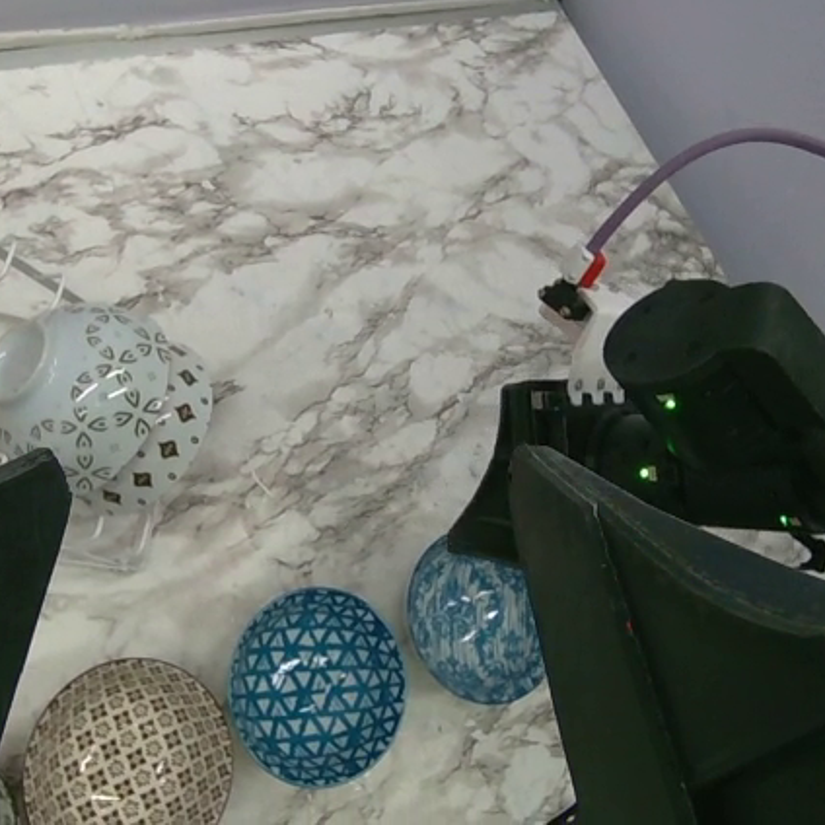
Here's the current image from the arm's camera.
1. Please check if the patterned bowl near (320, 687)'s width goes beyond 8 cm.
Yes.
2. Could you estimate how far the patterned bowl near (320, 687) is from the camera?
Close to 45.0 cm.
